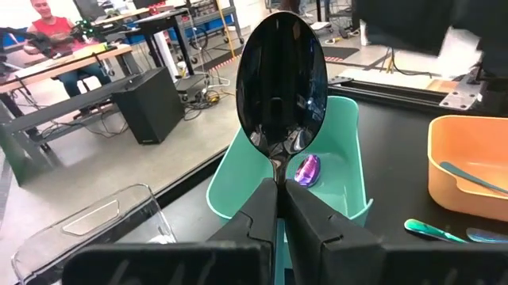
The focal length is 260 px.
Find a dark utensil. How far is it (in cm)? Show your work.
Pixel: (281, 77)
Opposite edges: (236, 98), (326, 98)
Size in pixels = 326 - 236 = 90 px
Actual size ≈ 3.3 cm
Depth = focal length * actual size / size in pixels = 260 * 3.3 / 90 = 9.5 cm
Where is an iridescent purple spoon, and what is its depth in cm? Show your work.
Pixel: (307, 173)
Opposite edges: (299, 165), (319, 175)
Size in pixels = sqrt((319 - 299)^2 + (175 - 165)^2) = 22 px
Actual size ≈ 3.8 cm
Depth = focal length * actual size / size in pixels = 260 * 3.8 / 22 = 44.9 cm
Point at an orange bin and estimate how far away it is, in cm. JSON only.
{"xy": [468, 138], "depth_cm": 39.3}
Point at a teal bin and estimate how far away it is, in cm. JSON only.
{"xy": [244, 169], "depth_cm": 41.3}
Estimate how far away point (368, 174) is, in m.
0.440
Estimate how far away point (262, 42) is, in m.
0.088
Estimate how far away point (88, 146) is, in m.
2.691
